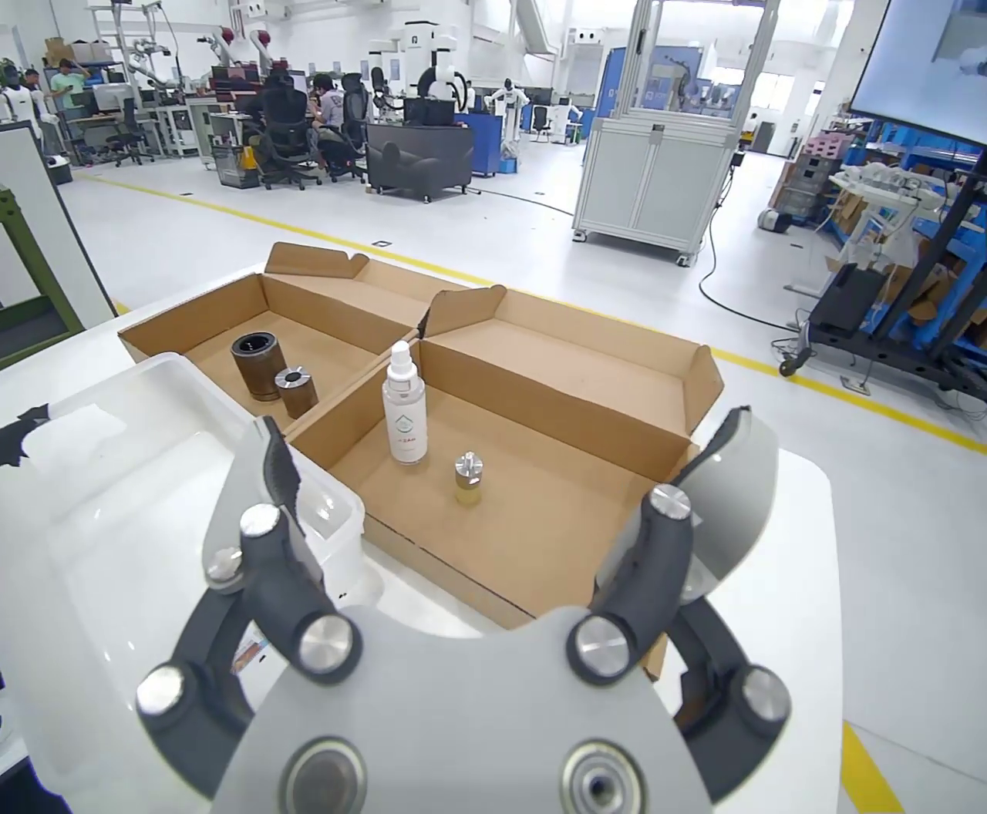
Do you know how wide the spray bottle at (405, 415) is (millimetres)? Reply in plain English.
The spray bottle at (405, 415) is approximately 39 mm in width.
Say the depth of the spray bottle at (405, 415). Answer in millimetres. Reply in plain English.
The z-distance from the camera to the spray bottle at (405, 415) is 346 mm.
